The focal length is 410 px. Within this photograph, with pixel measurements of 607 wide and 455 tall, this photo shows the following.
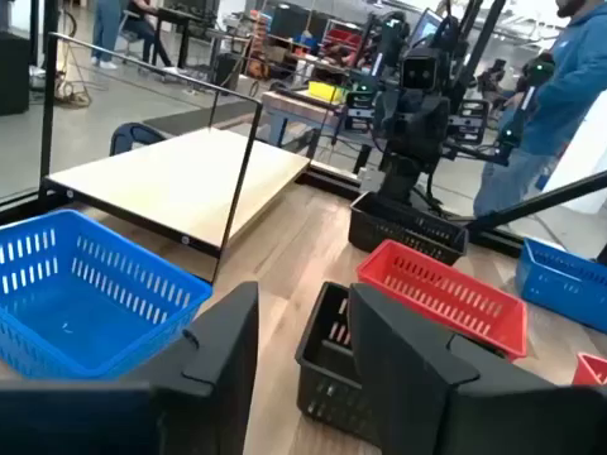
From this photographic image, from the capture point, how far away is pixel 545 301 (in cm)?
57.7

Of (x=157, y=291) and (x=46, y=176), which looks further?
(x=46, y=176)

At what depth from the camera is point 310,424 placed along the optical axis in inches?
11.28

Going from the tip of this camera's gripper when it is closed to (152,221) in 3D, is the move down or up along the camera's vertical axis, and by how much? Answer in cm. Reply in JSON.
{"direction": "up", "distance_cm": 2.6}

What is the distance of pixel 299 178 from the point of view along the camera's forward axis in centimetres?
78.6

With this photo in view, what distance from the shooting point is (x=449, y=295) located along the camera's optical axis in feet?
1.471

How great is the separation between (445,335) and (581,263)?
2.187 ft

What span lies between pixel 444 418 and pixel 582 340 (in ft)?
1.896

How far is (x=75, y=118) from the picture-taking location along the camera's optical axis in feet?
9.425

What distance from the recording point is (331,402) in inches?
10.83

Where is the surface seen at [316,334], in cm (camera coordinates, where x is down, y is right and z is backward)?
(8.7, 1.0, -33.6)

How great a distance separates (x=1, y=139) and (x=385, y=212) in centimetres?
310.7

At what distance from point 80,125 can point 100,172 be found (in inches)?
111.10

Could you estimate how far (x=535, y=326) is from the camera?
20.65 inches

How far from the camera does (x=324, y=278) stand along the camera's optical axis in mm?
474

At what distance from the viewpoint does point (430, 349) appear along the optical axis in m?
0.071

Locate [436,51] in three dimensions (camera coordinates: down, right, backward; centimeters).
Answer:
(-24.7, 18.5, -58.7)

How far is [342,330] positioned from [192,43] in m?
3.874

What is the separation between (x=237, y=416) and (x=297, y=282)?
37.9 centimetres

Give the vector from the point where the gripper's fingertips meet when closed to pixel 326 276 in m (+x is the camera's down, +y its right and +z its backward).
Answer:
(0.037, 0.024, -0.373)

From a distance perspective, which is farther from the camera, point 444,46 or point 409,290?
point 444,46

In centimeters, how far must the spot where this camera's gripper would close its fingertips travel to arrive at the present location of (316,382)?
17.9

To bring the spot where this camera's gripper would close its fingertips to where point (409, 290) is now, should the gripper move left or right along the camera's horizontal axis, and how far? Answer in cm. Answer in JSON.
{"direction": "right", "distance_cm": 11.5}

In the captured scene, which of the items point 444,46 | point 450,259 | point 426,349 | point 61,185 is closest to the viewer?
point 426,349

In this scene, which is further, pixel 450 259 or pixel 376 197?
pixel 376 197

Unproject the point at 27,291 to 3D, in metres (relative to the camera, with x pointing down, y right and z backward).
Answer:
(0.050, -0.216, -0.302)

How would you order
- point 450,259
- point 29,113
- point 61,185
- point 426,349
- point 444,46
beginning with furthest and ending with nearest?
point 29,113, point 444,46, point 450,259, point 61,185, point 426,349
